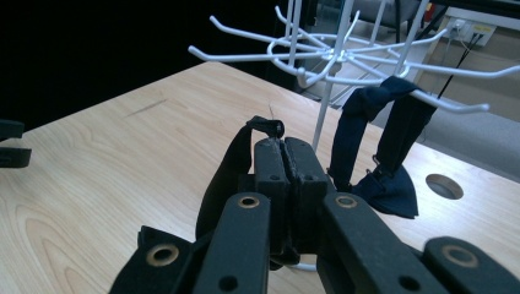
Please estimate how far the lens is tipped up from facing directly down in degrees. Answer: 50
